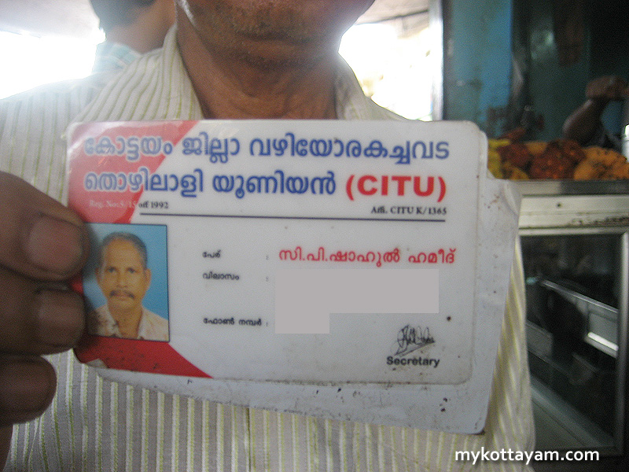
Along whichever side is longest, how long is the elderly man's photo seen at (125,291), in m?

around 0.023 meters

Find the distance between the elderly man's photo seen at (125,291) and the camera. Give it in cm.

It's roughly 8.9 centimeters from the lens.

